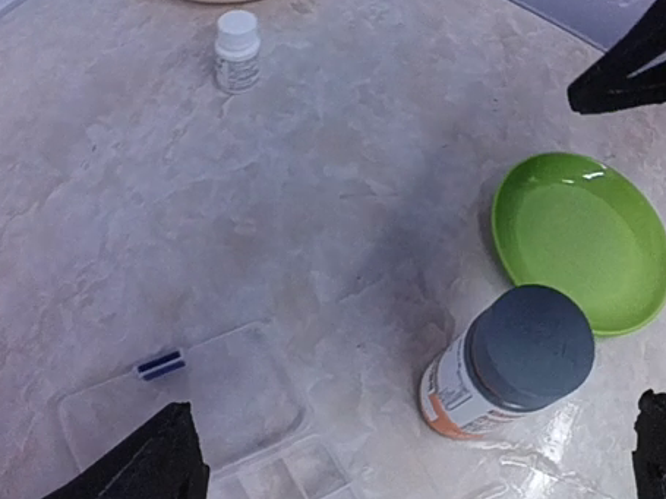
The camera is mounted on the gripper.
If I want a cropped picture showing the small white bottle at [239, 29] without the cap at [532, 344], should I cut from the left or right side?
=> right
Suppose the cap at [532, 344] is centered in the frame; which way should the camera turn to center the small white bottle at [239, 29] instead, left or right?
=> left
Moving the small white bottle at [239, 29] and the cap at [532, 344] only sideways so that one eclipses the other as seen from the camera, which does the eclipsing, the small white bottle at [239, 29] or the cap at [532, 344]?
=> the cap
